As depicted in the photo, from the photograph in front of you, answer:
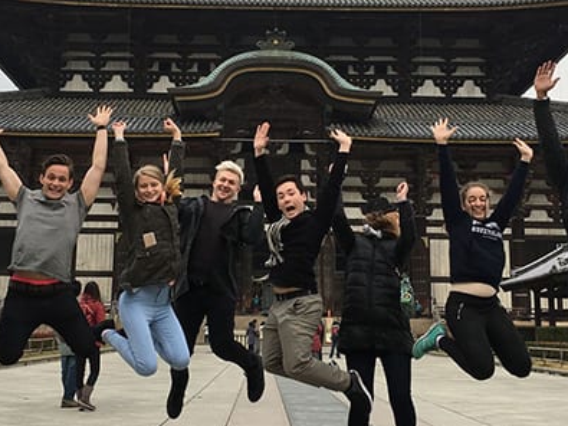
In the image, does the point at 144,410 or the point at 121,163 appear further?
the point at 144,410

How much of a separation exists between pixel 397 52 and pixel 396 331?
73.2 feet

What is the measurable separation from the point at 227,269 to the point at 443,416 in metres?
4.72

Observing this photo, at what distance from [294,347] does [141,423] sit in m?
3.47

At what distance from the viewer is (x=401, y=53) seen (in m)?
25.6

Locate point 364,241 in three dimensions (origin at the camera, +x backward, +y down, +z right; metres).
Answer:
(-5.08, 0.21, 0.61)

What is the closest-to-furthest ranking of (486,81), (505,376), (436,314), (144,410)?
(144,410), (505,376), (436,314), (486,81)

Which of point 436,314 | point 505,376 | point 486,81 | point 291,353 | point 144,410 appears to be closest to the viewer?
point 291,353

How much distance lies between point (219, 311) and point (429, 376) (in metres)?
11.3

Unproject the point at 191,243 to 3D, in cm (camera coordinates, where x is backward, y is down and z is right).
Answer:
(-488, 23, -68)

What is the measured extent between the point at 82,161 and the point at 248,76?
6279 mm

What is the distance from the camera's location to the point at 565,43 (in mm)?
26079

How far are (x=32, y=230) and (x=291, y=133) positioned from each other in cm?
1858

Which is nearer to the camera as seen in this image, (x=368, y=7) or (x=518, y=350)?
(x=518, y=350)

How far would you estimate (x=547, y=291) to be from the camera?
21183 mm

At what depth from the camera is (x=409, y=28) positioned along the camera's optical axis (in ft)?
82.6

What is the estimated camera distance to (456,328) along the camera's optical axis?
492 centimetres

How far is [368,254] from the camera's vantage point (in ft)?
16.3

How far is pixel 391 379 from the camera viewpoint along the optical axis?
4.75 metres

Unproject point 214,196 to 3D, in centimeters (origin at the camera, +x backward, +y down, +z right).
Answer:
(-510, -13, -53)

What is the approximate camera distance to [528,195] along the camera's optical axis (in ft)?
75.6

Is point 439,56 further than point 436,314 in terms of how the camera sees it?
Yes

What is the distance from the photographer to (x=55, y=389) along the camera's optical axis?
10.9m
